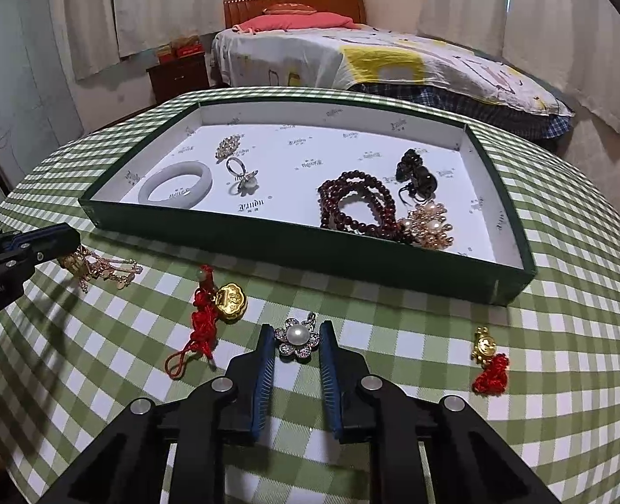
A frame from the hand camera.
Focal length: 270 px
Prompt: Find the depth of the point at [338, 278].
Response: Approximately 15.3 cm

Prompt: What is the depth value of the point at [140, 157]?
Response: Approximately 22.9 cm

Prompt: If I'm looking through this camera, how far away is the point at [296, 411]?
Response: Approximately 10.6 cm

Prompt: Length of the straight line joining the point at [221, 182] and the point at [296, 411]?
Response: Approximately 18.7 cm

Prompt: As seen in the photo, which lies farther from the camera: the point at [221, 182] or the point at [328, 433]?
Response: The point at [221, 182]

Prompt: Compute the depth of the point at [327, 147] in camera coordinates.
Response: Approximately 25.5 cm

